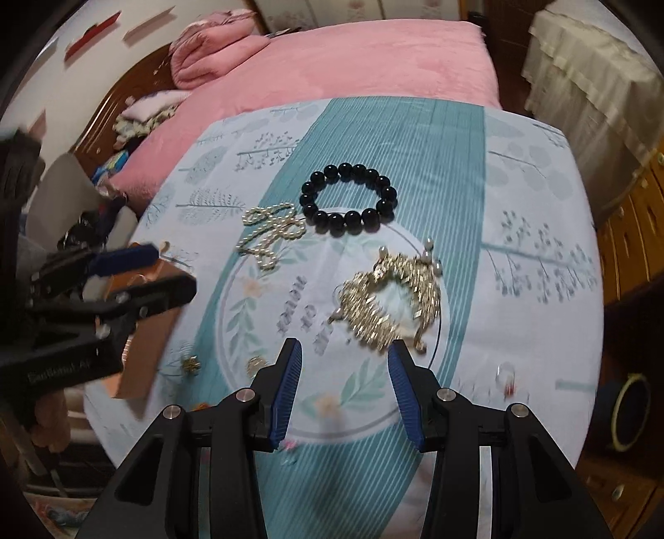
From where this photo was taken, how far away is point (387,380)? It's 17.2 centimeters away.
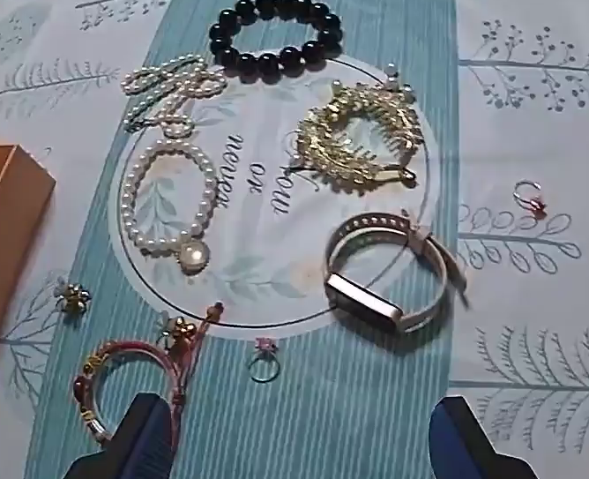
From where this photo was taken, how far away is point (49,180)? It's 35.4 centimeters away.
